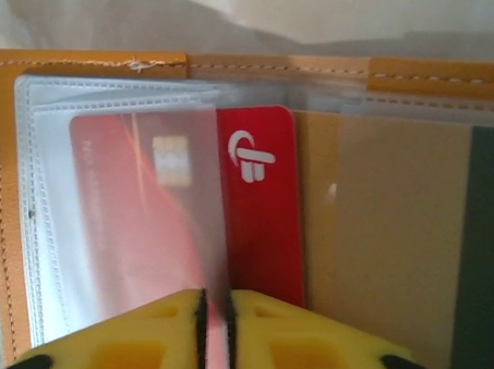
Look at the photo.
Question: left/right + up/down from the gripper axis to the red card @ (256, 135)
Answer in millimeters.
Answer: right by 7 mm, then up by 39 mm

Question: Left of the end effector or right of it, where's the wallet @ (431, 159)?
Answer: right

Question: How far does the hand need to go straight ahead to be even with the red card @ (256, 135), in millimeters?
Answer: about 6 mm

